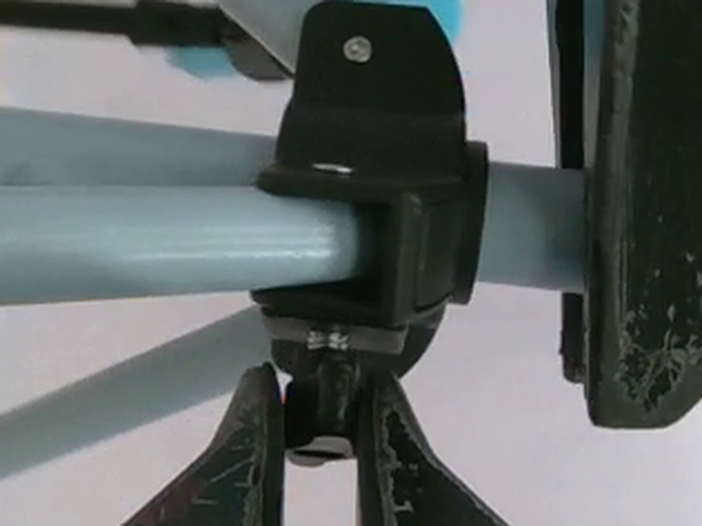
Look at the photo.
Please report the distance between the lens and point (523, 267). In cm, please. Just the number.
13.9
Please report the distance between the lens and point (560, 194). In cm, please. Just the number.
13.7
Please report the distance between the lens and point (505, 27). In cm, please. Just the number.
60.6
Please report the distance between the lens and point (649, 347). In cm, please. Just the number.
13.3
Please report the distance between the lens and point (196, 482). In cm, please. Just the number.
9.8
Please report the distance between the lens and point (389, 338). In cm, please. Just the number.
13.1
